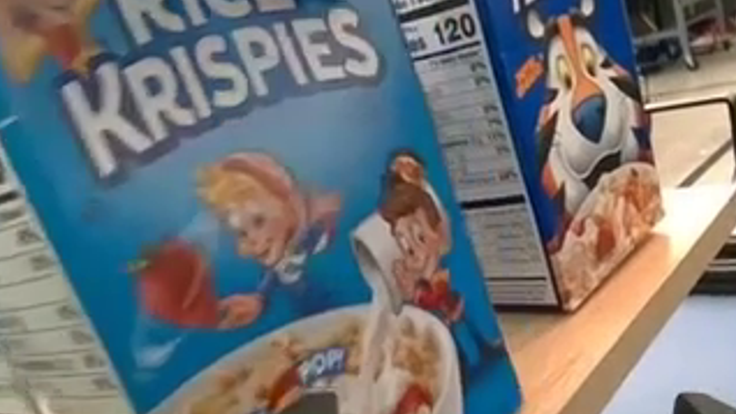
Q: What is the Euclidean distance between pixel (x=466, y=269) and pixel (x=424, y=294) in cm?
A: 1.3 cm.
Q: What is the Euclidean distance between pixel (x=1, y=21) and pixel (x=716, y=410) in cm?
A: 9.9 cm.
Q: What is the Euclidean distance between pixel (x=33, y=119) and pixel (x=545, y=392) in cm?
A: 11.7 cm.
Q: Guess how far pixel (x=1, y=21) is from the lens. (in cm)
A: 9.4 cm.
